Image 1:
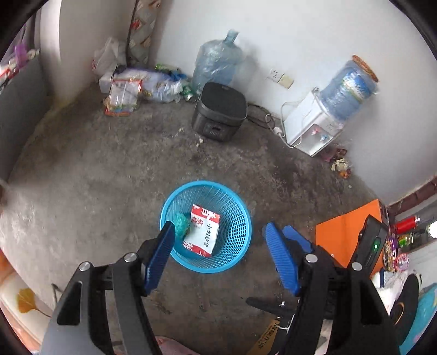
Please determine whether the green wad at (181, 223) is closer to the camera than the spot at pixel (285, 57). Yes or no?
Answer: Yes.
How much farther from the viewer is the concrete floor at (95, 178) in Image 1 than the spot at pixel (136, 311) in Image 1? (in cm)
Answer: 53.0 centimetres.
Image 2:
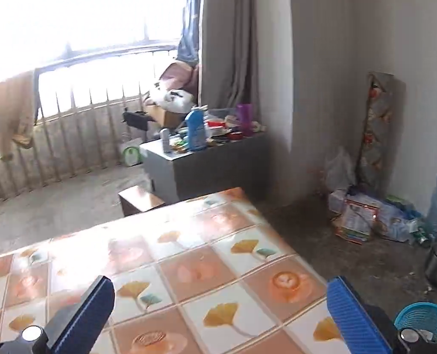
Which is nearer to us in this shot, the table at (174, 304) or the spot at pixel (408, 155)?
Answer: The table at (174, 304).
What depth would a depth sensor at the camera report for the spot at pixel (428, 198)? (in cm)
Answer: 120.7 centimetres.
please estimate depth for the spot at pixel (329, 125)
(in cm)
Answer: 146.5 centimetres.
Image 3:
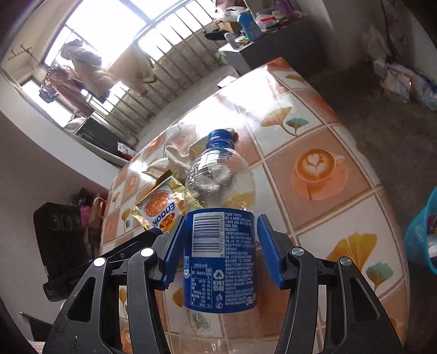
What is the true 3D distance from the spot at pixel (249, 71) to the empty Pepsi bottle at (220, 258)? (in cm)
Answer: 98.9 centimetres.
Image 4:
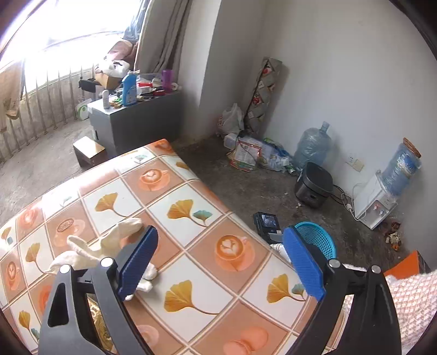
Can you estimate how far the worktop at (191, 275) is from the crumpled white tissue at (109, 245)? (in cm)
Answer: 12.0 centimetres.
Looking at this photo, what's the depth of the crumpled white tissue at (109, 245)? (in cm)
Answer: 18.3 centimetres.
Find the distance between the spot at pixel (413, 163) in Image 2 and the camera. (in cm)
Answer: 126.5 centimetres.
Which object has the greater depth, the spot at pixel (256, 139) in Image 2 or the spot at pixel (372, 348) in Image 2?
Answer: The spot at pixel (256, 139) in Image 2.
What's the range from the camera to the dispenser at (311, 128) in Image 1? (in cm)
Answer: 91.6 centimetres.
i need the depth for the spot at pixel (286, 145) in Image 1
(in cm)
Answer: 107.9 centimetres.
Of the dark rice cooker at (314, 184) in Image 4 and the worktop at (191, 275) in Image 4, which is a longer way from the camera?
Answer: The dark rice cooker.
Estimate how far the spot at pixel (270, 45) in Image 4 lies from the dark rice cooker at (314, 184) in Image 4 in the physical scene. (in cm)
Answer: 122.6 centimetres.
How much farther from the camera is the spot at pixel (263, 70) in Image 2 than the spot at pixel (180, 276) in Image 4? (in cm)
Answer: 121.4 centimetres.
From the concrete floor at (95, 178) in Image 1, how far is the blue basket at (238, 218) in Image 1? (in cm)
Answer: 59.2 centimetres.
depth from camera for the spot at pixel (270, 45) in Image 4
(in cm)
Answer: 106.0 centimetres.
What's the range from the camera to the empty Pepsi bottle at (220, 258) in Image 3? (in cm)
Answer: 11.3 centimetres.
